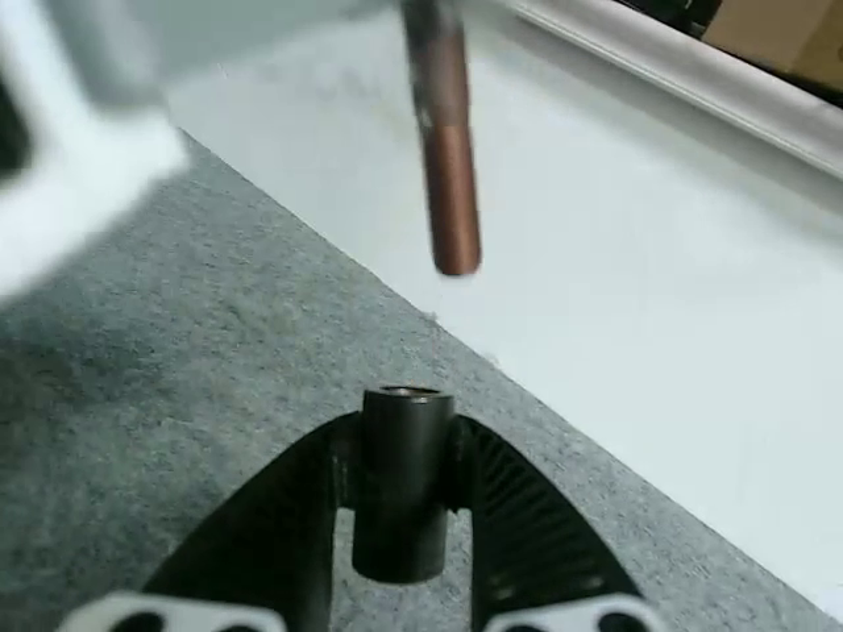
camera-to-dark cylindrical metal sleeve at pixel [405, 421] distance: 0.117 m
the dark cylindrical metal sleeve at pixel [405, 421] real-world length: 0.038 m
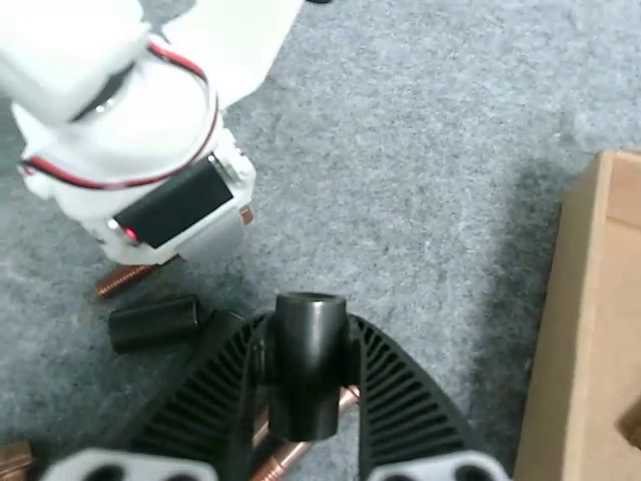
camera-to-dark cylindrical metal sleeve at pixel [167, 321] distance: 0.176 m
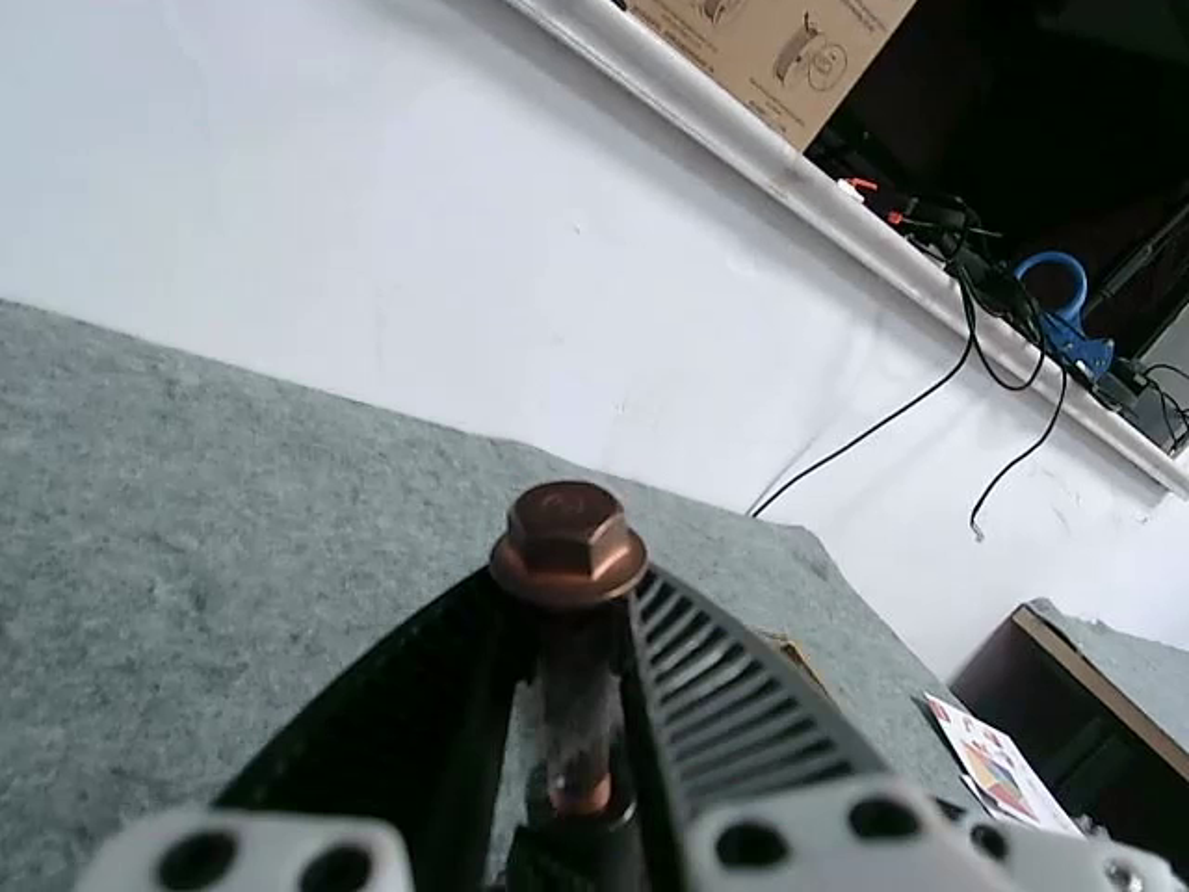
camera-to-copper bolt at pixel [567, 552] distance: 0.125 m
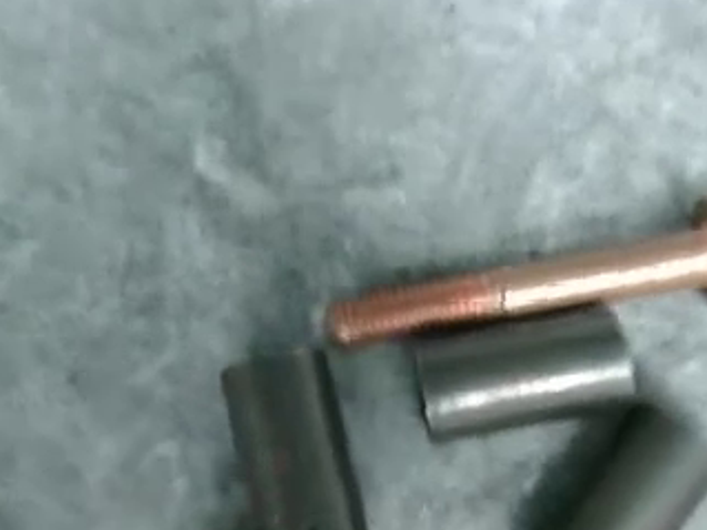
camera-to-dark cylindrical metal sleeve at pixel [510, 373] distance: 0.158 m
